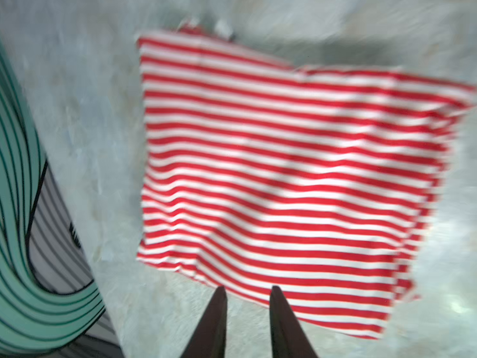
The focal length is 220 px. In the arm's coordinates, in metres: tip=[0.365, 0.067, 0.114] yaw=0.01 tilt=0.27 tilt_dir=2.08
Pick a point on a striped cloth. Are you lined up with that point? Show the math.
Striped cloth: pixel (296, 160)
Where the gripper would land: (263, 206)
Error right in the image: about 0.024 m
Error up in the image: about 0.038 m
Image right, in the arm's axes = (cos(yaw), sin(yaw)) = (cos(0.01), sin(0.01)) = (1.000, 0.010)
Image up, in the arm's axes = (-sin(yaw), cos(yaw)) = (-0.010, 1.000)
Move = error right * image right + error up * image up = 0.024 * (1.000, 0.010) + 0.038 * (-0.010, 1.000) = (0.024, 0.038) m
Goal = tip + move = (0.365, 0.067) + (0.024, 0.038) = (0.389, 0.105) m
Length of the move = sqrt(0.024^2 + 0.038^2) = 0.045 m
Lined up (within 0.02 m)? 0.045 >= 0.02, so no
